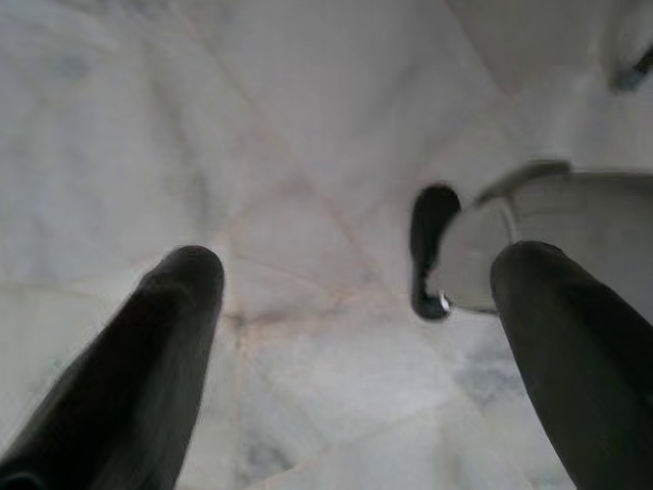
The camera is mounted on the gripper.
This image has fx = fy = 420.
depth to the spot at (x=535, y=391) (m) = 0.083
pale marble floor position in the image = (x=256, y=153)
